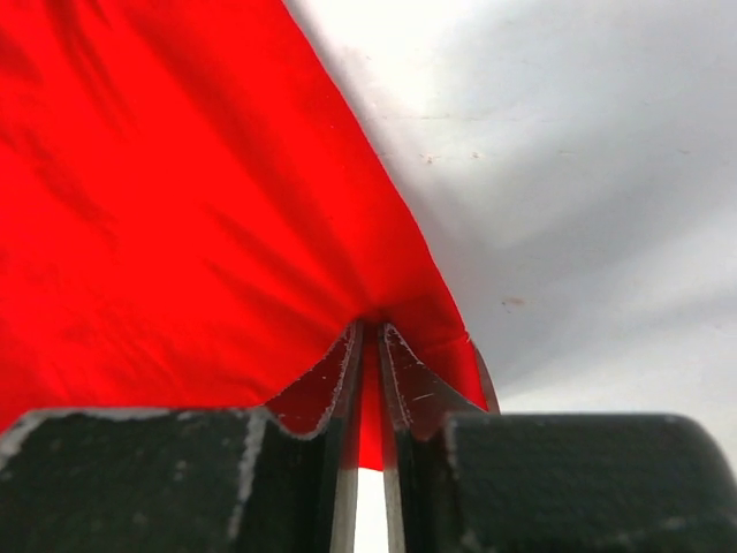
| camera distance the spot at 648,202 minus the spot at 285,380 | -0.031 meters |
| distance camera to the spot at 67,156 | 0.140 meters |
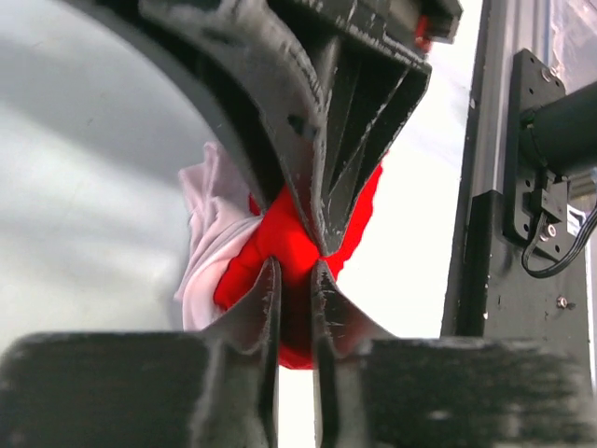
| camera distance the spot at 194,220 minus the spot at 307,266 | 0.029 meters |
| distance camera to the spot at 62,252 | 0.141 meters |
